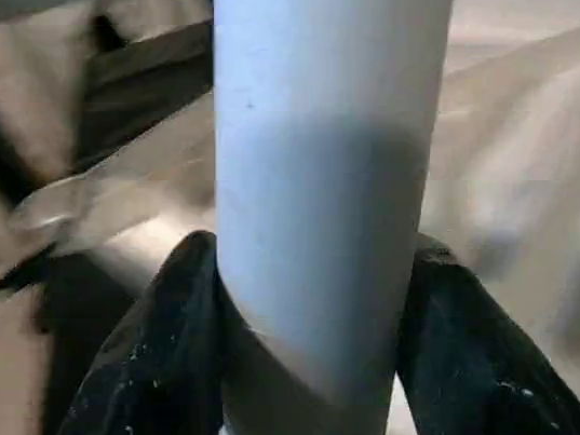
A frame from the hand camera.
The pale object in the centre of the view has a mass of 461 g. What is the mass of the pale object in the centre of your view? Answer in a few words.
461 g

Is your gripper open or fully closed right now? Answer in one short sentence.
It is partly open, with its two dark fingers spread apart.

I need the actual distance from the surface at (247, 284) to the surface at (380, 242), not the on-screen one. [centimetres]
2.5

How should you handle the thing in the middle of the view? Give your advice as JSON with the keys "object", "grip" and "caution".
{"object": "smooth pale cylinder", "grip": "close evenly on opposite sides", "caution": "its smooth surface may slip, so keep it steady and move slowly"}

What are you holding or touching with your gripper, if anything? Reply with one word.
Cylinder

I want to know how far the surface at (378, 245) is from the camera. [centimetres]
7.4

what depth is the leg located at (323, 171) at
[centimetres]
6.8

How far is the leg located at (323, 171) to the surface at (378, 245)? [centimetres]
1.7

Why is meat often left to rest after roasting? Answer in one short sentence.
Resting lets the meat hold on to more of its juices when it is cut.

